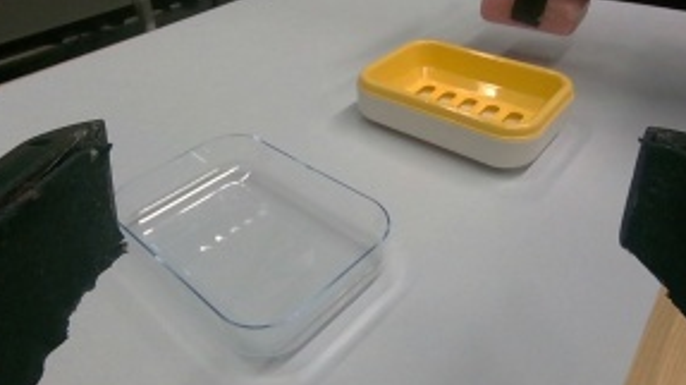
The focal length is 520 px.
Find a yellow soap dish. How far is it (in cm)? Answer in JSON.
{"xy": [464, 92], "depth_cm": 39.2}
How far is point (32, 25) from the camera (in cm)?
173.8
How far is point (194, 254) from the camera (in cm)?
27.4
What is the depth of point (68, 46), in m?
2.217
